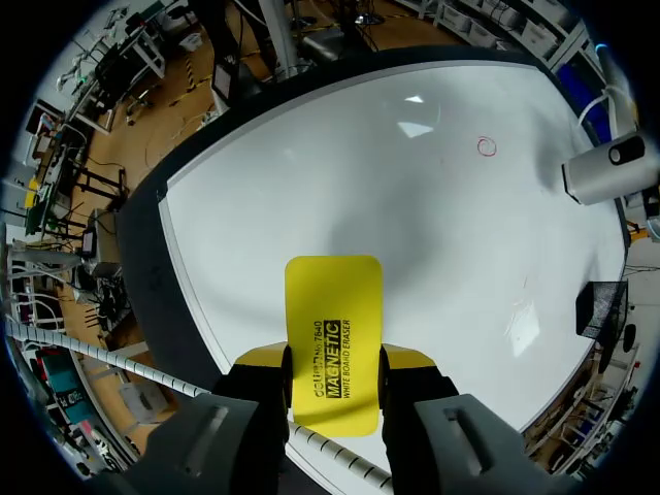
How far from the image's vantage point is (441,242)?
18.7cm

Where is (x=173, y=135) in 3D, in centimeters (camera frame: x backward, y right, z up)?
(-108.6, -117.5, 84.9)

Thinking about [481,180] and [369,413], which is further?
[481,180]

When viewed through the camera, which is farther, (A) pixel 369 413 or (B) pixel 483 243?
(B) pixel 483 243

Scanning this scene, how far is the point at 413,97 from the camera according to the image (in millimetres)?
201

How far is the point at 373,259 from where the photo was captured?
97mm

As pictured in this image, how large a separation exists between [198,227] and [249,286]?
89mm

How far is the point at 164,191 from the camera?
0.691 ft

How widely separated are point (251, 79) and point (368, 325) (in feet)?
3.535

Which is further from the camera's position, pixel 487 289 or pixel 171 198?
pixel 171 198

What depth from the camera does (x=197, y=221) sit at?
202 millimetres

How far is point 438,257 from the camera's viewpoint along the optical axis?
0.612 ft

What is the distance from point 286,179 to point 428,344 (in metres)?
0.210

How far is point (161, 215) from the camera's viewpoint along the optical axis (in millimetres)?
207

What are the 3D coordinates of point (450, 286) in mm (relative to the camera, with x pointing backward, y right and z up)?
(-184, 109, -32)

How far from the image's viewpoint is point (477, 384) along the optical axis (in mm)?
172

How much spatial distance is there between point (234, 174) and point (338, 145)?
0.113m
